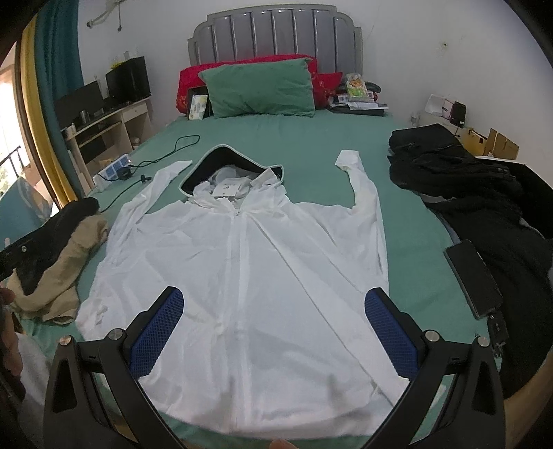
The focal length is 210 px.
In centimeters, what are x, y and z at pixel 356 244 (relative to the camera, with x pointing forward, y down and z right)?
(34.2, 2.6, 13.8)

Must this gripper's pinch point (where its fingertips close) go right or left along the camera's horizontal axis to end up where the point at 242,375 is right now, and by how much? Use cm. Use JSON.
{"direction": "left", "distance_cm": 4.0}

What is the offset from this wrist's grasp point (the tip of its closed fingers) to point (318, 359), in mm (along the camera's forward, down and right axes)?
(87, 121, 50)

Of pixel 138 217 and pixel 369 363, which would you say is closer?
pixel 369 363

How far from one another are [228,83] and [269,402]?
1.356 m

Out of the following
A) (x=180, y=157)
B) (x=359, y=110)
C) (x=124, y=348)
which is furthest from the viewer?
(x=359, y=110)

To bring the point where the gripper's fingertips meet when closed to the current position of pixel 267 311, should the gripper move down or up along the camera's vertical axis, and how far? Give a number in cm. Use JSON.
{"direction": "down", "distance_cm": 7.7}

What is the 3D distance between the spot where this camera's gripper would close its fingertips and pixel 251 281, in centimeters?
19.1

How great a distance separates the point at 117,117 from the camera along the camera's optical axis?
4.006 feet

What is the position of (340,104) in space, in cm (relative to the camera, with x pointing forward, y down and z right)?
(109.7, -76.3, 39.7)

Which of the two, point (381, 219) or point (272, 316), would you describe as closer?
point (272, 316)

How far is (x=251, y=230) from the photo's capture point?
1.276ft

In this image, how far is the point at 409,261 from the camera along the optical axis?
0.315m

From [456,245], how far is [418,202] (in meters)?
0.157

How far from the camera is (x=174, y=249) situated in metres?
0.366

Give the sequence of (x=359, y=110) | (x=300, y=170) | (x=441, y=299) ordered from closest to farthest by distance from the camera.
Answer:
(x=441, y=299) → (x=300, y=170) → (x=359, y=110)

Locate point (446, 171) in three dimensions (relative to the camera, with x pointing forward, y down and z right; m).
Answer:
(0.372, -0.137, 0.408)

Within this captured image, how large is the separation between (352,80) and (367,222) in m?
1.237

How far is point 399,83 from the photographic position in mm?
1387

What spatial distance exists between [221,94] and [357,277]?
4.041ft

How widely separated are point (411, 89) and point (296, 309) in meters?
2.234

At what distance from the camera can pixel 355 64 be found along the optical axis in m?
1.287

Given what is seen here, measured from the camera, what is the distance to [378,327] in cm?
8.8

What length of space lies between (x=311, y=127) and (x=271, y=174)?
52.3 centimetres

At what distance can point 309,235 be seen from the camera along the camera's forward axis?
367 millimetres

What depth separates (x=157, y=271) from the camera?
32.9 centimetres

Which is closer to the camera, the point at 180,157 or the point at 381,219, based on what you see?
the point at 381,219
